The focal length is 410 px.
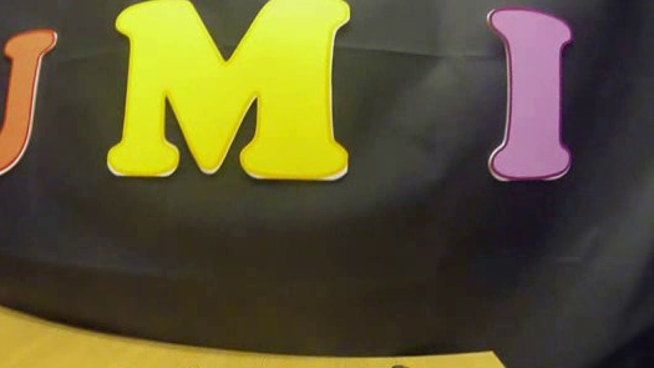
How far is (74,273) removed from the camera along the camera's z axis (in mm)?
546

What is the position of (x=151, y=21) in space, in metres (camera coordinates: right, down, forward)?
(-0.253, -0.275, 0.499)

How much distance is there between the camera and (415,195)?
53.1 centimetres

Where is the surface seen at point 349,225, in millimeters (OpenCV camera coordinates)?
(31, 63, 538)

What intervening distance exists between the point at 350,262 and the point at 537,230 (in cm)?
29.5

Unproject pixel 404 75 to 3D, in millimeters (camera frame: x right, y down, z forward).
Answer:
(106, -166, 513)

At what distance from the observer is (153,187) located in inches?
20.60

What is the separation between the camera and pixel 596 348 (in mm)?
588

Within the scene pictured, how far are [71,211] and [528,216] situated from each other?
702 millimetres

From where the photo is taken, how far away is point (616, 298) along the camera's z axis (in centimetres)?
56.6

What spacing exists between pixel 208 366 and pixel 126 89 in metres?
0.503

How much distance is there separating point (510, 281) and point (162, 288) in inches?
21.56

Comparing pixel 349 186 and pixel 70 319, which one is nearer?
pixel 349 186

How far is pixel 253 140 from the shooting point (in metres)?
0.517

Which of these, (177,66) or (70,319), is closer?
(177,66)

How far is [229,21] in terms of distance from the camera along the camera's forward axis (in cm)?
50.6

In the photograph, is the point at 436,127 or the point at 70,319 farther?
the point at 70,319

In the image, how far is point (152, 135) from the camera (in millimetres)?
513

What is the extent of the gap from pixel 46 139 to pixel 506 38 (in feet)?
2.365

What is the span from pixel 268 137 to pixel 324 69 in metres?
0.129

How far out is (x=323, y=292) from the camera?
0.568 meters
